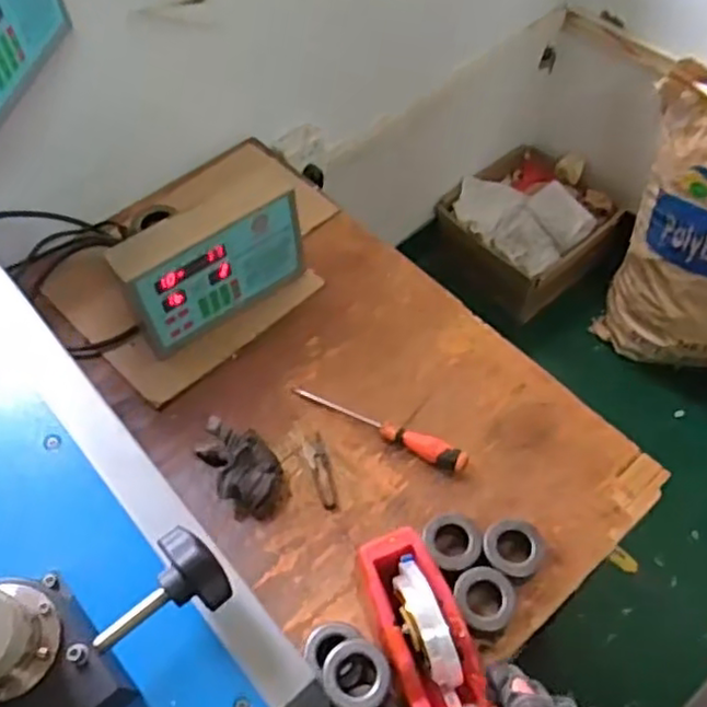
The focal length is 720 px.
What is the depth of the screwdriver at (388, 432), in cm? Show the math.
Edges: (300, 388), (463, 469)
Actual size across the line of sight ≈ 21.2 cm
Size in the image = √((463 - 300)² + (469 - 388)²) = 182 px
Depth = focal length · actual size / size in the image = 720 · 21.2 / 182 = 83.9 cm
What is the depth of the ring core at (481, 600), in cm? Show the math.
Edges: (484, 565), (484, 634)
Actual size across the line of sight ≈ 6.9 cm
Size in the image = 634 - 565 = 69 px
Depth = focal length · actual size / size in the image = 720 · 6.9 / 69 = 72.0 cm
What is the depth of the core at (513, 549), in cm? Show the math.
Edges: (483, 549), (544, 549)
Actual size across the line of sight ≈ 6.4 cm
Size in the image = 544 - 483 = 61 px
Depth = focal length · actual size / size in the image = 720 · 6.4 / 61 = 75.5 cm
